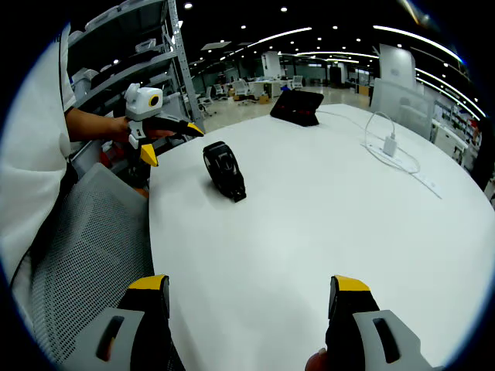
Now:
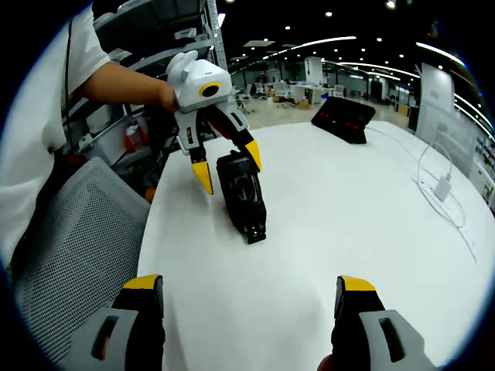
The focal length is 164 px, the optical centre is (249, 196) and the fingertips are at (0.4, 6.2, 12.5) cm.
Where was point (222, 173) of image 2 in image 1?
[209, 155]
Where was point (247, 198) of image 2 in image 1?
[229, 168]
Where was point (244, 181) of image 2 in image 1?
[226, 157]
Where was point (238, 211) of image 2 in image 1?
[223, 181]
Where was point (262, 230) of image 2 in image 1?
[242, 190]
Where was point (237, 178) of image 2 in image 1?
[220, 155]
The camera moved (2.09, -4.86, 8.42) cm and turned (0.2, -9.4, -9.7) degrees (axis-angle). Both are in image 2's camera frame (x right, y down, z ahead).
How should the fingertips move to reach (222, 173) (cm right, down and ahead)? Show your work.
Match in image 1: (209, 155)
Lens distortion: too large to triangulate
Estimated depth: about 20.2 cm
Right of the camera: about -3.5 cm
Down from the camera: about -2.9 cm
From the fingertips = (right, down, depth) - fingertips = (-3.5, -2.9, 20.2) - (0.4, 6.2, 12.5) = (-3.9, -9.1, 7.7) cm
Between the fingers? no
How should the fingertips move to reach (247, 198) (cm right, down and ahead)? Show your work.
Match in image 1: (229, 168)
Lens distortion: small
With the camera's turn undone = (229, 168) rotated by (-0.2, 9.4, 9.7) degrees = (261, 168)
Shift in y = 168 - 198 = -30 px
Pixels from centre = 168 - 196 = -28 px
Depth = (focal length * move down - pixels from centre * move ahead) / shift = (164 * (-4.86) - (-28) * 8.42) / (-30) = (-797.04 - (-235.76)) / (-30) = -561.28 / (-30) = 18.7 cm
Right of the camera = (x - centre x) * depth / focal length = (247 - 249) * 18.7 / 164 = -0.2 cm
Down from the camera = (y - centre y) * depth / focal length = (198 - 196) * 18.7 / 164 = 0.2 cm
From the fingertips = (right, down, depth) - fingertips = (-0.2, 0.2, 18.7) - (0.4, 6.2, 12.5) = (-0.6, -6.0, 6.2) cm
Between the fingers? no
